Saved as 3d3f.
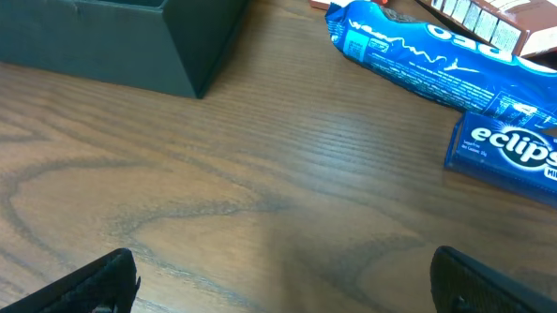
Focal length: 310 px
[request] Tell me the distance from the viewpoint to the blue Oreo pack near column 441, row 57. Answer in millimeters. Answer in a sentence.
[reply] The z-distance from the camera to the blue Oreo pack near column 441, row 57 is 201 mm.
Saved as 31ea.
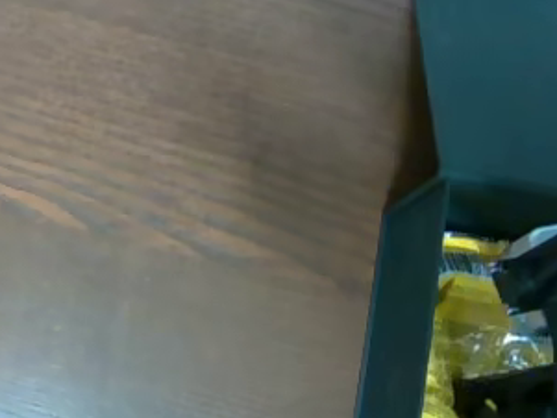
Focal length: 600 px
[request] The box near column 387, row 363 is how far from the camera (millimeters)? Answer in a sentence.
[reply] In this image, the depth of the box near column 387, row 363 is roughly 345 mm.
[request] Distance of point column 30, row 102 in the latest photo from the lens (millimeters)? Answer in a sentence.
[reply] Measured from the camera, point column 30, row 102 in the latest photo is 382 mm away.
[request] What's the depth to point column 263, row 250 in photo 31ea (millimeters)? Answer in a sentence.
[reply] Point column 263, row 250 in photo 31ea sits 386 mm from the camera.
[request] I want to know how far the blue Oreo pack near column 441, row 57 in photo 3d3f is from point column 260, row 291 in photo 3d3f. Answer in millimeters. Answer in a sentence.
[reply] As the crow flies, the blue Oreo pack near column 441, row 57 in photo 3d3f to point column 260, row 291 in photo 3d3f is 188 mm.
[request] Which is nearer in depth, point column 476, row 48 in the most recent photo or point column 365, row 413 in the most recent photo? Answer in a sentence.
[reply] The nearer to the camera, of point column 476, row 48 in the most recent photo and point column 365, row 413 in the most recent photo, is point column 365, row 413 in the most recent photo.
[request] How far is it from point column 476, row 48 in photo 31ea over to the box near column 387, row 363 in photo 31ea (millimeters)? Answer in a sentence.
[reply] distance from point column 476, row 48 in photo 31ea to the box near column 387, row 363 in photo 31ea is roughly 207 mm
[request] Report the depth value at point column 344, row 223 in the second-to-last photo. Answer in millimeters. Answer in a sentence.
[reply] Measured from the camera, point column 344, row 223 in the second-to-last photo is 187 mm away.
